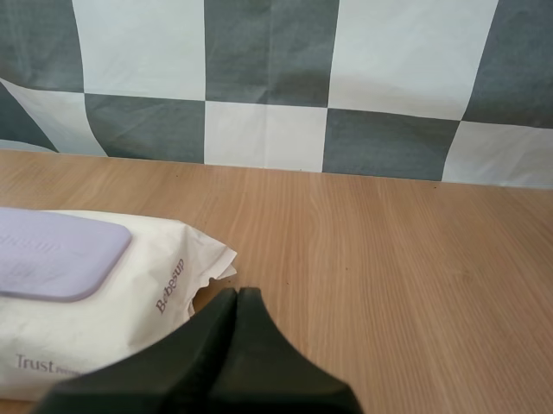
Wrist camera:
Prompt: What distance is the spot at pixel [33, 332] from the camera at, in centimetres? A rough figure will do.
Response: I'd estimate 16 centimetres.

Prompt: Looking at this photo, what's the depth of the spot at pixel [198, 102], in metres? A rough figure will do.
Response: I'd estimate 0.42 metres.

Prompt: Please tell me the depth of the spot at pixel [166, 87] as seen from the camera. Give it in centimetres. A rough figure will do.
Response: I'd estimate 42 centimetres.

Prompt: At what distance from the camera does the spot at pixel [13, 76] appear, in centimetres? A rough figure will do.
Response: Maybe 43 centimetres.

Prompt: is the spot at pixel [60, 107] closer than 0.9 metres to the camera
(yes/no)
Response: Yes.

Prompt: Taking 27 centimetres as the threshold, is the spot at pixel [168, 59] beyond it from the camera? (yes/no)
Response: Yes.

